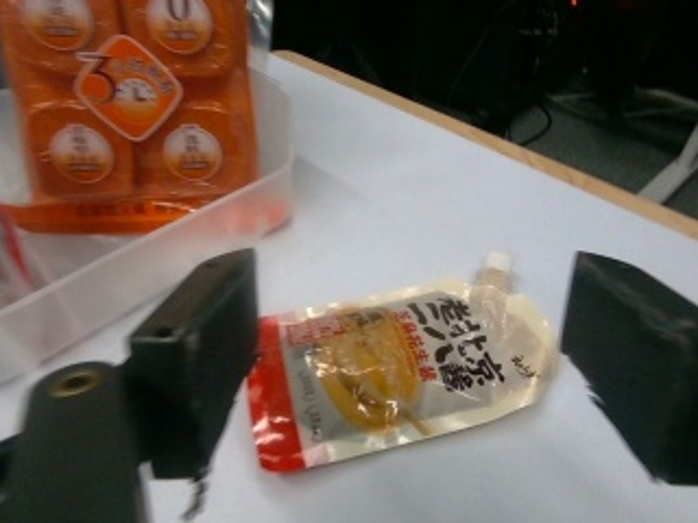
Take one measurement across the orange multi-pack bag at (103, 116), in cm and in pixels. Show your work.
Physical size ≈ 14.0 cm
Endpoints: (20, 116), (251, 116)
Apparent size = 251 - 20 = 231 px
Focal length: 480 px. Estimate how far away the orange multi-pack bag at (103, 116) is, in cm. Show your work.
Distance from the camera = focal length · physical size / apparent size = 480 · 14.0 / 231 = 29.1 cm
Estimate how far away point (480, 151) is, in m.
0.410
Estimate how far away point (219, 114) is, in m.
0.309
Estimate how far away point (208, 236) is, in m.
0.288
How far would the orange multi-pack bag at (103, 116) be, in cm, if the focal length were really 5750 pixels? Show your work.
Distance from the camera = focal length · physical size / apparent size = 5750 · 14.0 / 231 = 348.5 cm
